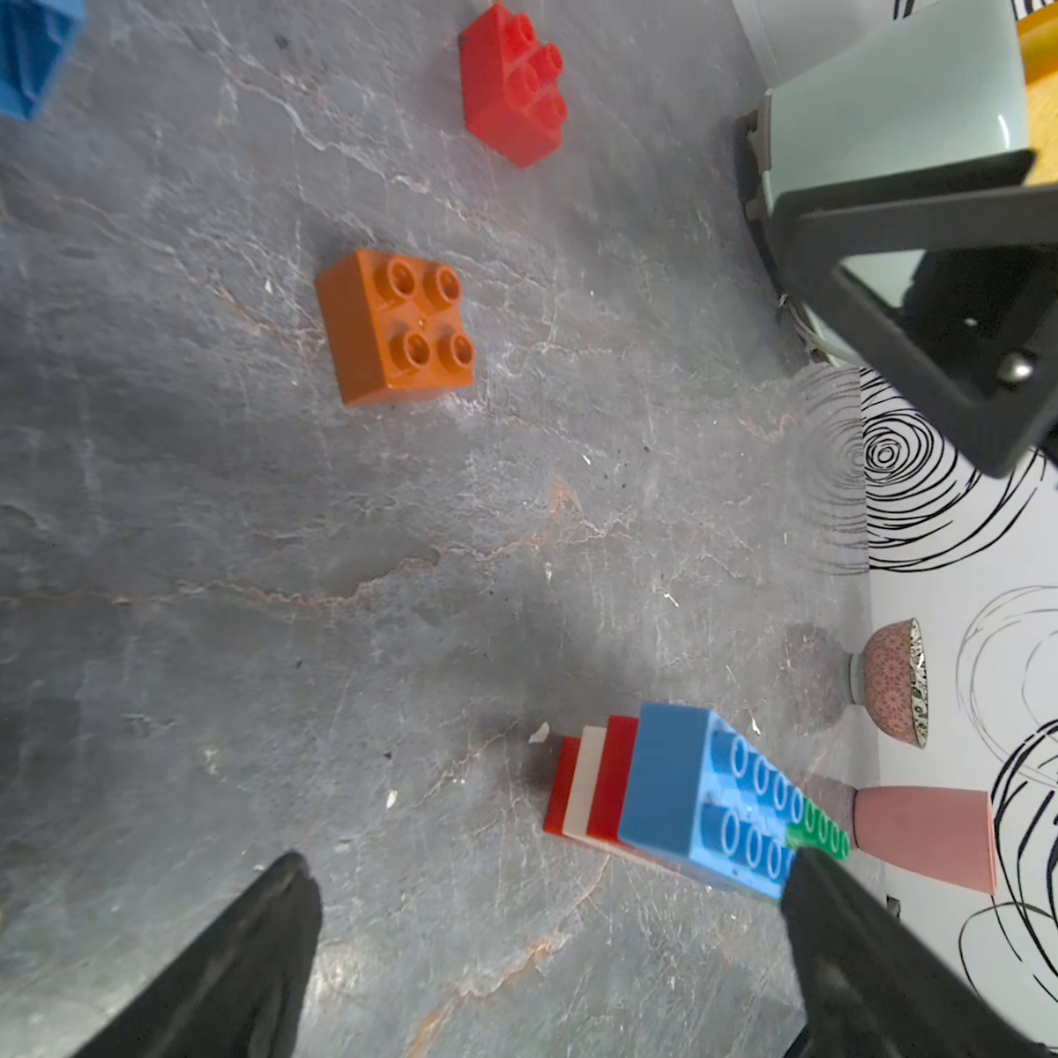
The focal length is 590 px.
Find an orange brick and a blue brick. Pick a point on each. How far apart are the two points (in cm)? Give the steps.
Orange brick: at (405, 354), depth ≈ 14.5 cm
Blue brick: at (716, 806), depth ≈ 13.8 cm
Offset in the image plane ≈ 12.5 cm
Depth offset = 14.5 - 13.8 = 0.7 cm
Total distance = sqrt(offset in the image plane^2 + depth offset^2) = sqrt(12.5^2 + 0.7^2) = 12.5 cm
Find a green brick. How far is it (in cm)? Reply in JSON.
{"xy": [815, 821], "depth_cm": 19.0}
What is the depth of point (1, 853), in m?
0.097
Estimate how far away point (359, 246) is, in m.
0.165
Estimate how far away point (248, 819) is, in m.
0.129
